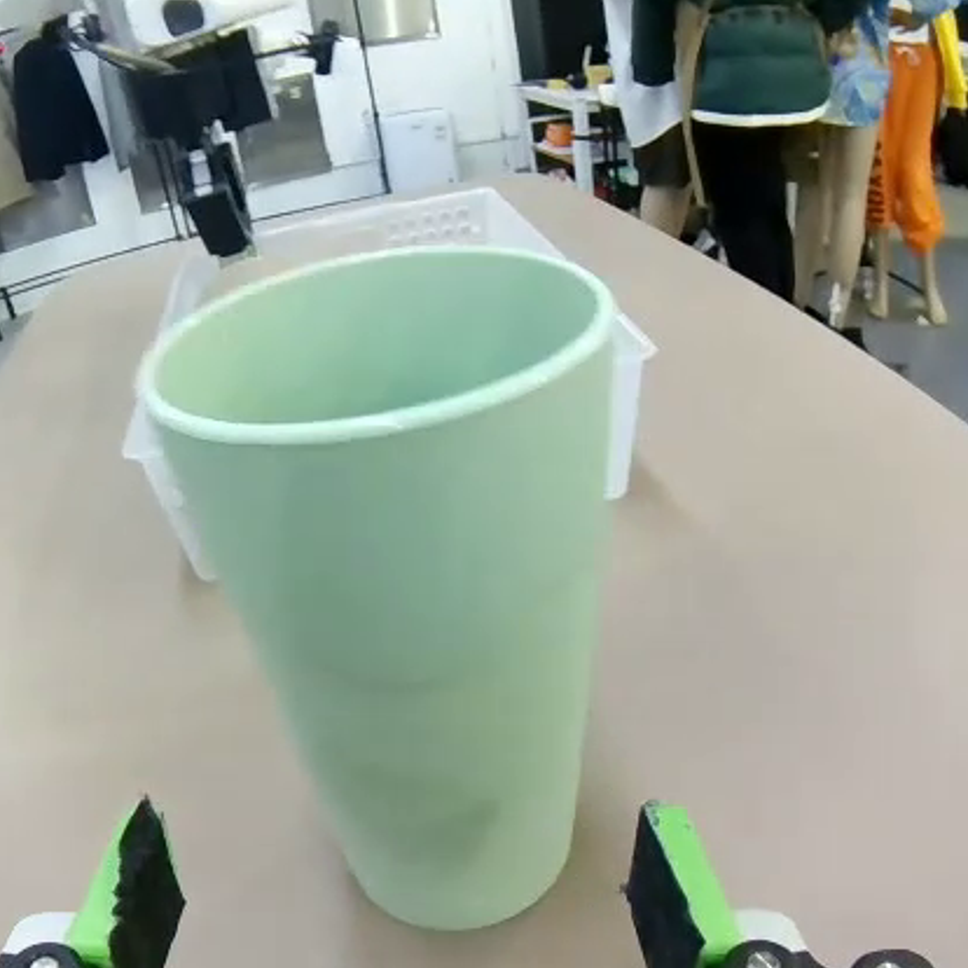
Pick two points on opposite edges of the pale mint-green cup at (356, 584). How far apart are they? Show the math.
True size ≈ 7.0 cm
Opposite edges: (219, 579), (598, 594)
Size in the image = sqrt((598 - 219)^2 + (594 - 579)^2) = 379 px
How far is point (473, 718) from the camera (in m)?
0.157
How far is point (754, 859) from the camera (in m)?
0.217
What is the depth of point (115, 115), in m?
3.383
